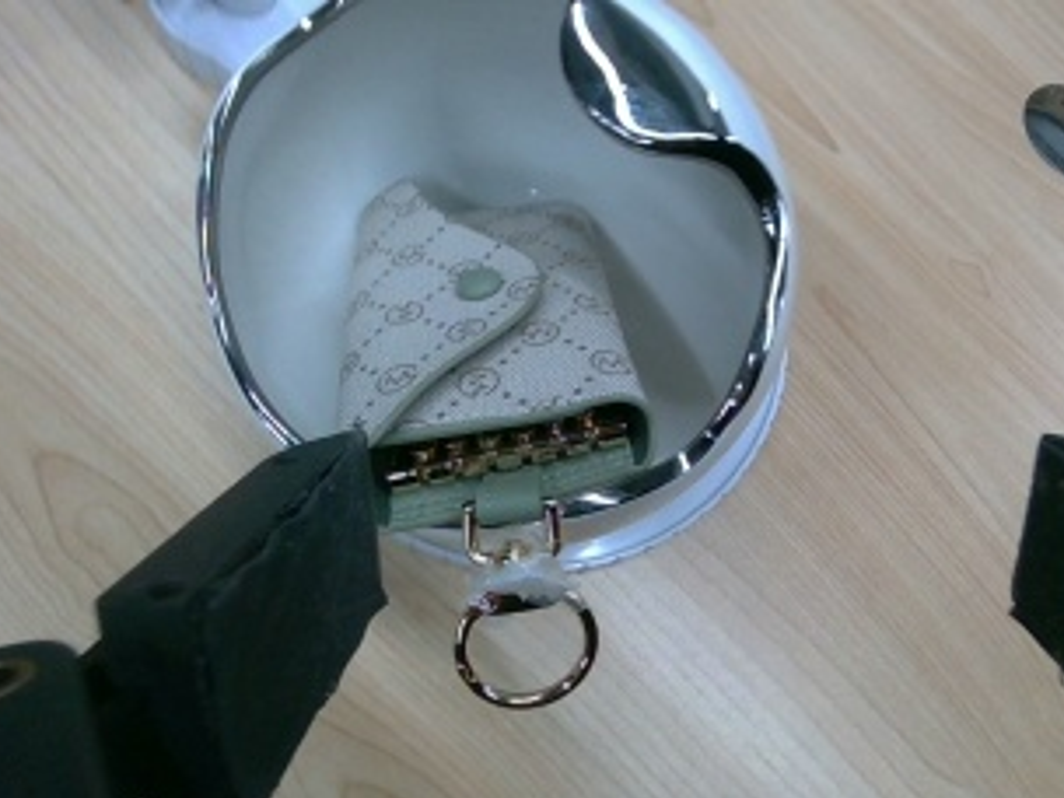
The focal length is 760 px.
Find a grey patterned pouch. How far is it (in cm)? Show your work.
Location: (491, 397)
Endpoints: (345, 357), (625, 346)
Size in pixels = √((625 − 345)² + (357 − 346)²) = 280 px
True size ≈ 5.9 cm
Depth = focal length × true size ÷ size in pixels = 760 × 5.9 ÷ 280 = 16.0 cm
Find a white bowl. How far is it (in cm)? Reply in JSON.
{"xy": [523, 99], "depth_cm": 20.2}
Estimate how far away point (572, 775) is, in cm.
22.1
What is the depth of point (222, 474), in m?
0.221
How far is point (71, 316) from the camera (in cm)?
22.3
